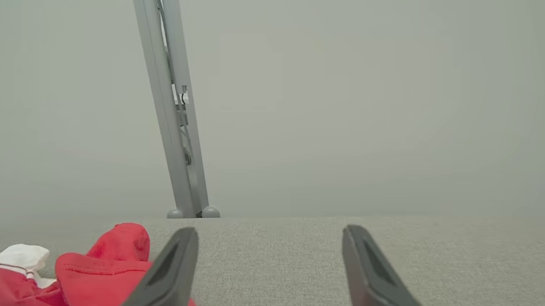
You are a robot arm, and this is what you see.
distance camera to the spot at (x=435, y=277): 336 millimeters
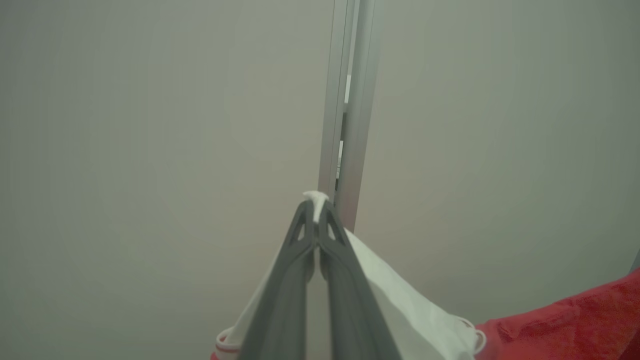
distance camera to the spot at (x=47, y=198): 291 millimeters
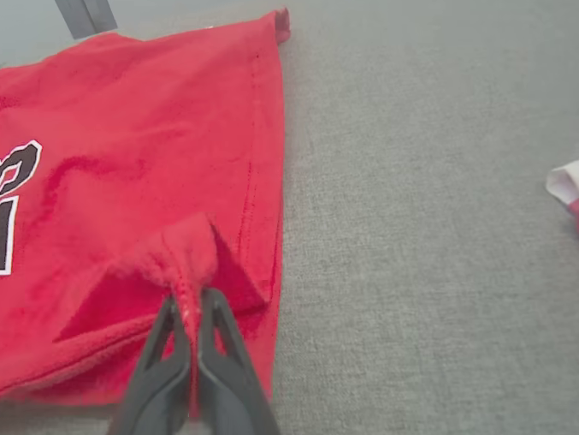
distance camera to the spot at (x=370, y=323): 167 millimeters
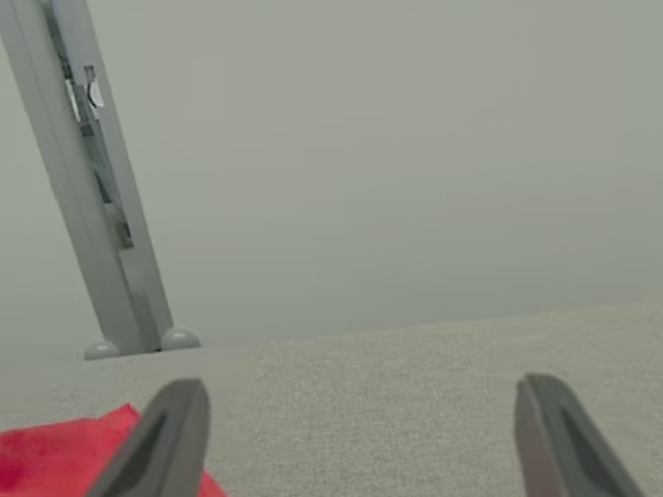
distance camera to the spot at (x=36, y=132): 703 millimeters
